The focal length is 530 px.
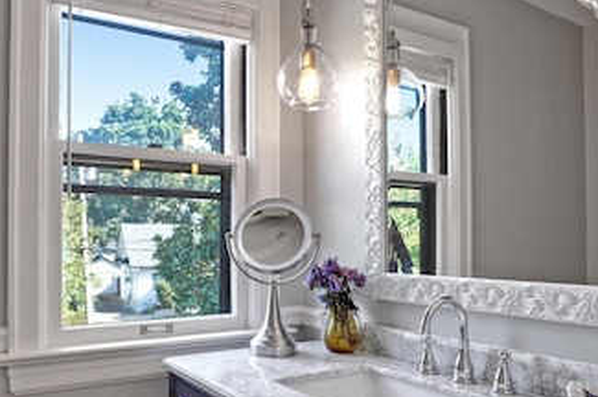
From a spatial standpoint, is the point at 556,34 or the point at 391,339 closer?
the point at 556,34

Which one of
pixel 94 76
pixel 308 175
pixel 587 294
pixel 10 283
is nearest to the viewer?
pixel 587 294

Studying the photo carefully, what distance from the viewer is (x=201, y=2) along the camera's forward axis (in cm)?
192

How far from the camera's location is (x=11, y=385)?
1.47 m

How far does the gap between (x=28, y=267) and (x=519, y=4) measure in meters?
1.53

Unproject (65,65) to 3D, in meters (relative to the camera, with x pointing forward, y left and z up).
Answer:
(1.69, 0.75, 0.42)

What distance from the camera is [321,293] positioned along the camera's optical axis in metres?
1.76

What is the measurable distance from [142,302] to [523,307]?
1171 millimetres

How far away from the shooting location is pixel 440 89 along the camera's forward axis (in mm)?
1626

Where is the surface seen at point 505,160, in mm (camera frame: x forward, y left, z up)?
(1456, -528, 92)

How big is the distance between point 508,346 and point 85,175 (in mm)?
1353

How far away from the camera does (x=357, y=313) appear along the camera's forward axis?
1.78 meters

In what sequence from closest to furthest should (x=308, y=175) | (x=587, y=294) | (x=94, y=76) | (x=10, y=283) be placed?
(x=587, y=294), (x=10, y=283), (x=94, y=76), (x=308, y=175)

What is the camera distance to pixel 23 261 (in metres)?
1.52

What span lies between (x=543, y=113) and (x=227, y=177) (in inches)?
42.2

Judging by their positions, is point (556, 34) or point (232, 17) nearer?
point (556, 34)

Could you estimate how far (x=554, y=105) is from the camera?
1.34 metres

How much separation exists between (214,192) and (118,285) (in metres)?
0.49

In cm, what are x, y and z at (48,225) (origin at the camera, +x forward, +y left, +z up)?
(160, 79, -8)

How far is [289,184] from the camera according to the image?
2.12 m

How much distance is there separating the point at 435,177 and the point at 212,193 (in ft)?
2.61

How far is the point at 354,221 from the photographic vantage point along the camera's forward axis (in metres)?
1.88

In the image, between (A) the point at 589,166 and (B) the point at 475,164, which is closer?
(A) the point at 589,166
